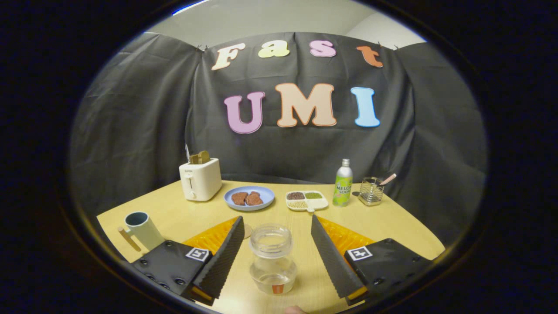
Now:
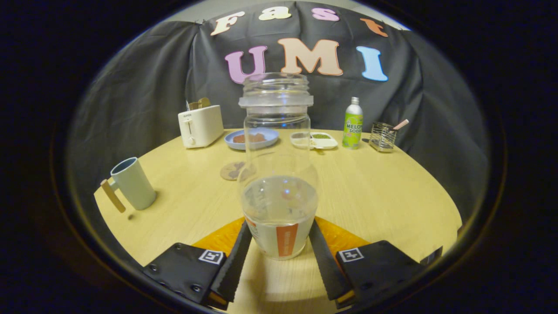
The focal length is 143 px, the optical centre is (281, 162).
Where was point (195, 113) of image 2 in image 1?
[196, 169]
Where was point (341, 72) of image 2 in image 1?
[334, 122]
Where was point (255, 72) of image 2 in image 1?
[252, 122]
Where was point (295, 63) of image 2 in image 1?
[291, 113]
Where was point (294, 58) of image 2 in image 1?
[290, 108]
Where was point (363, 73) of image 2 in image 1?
[356, 120]
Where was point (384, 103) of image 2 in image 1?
[375, 150]
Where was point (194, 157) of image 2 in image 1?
[196, 211]
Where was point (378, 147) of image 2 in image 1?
[366, 201]
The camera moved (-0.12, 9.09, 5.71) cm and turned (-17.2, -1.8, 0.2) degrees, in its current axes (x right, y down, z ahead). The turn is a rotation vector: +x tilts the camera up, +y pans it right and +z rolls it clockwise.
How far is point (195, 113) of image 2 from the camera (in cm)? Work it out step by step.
In image 1: (196, 169)
Lens distortion: too large to triangulate
Depth by eye ~ 41.4 cm
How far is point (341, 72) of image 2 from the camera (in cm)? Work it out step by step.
In image 1: (334, 122)
Lens distortion: too large to triangulate
Depth by eye ~ 57.1 cm
